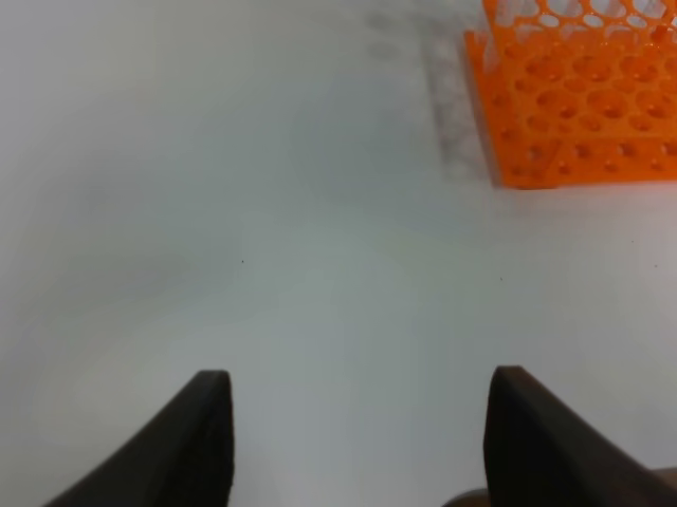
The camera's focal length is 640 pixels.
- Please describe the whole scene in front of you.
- You are looking at a mostly bare, pale grey surface with a few tiny dark specks on it. An orange plastic rack with round holes sits at the upper right, partly out of view. Your two dark gripper fingers show at the bottom, and something brownish and rounded is just visible at the bottom right edge.
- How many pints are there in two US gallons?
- 16 pints
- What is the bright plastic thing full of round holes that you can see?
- An orange rack, like a tube holder
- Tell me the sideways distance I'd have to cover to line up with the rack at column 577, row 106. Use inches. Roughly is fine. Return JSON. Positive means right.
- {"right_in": 7}
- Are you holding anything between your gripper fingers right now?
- No, nothing
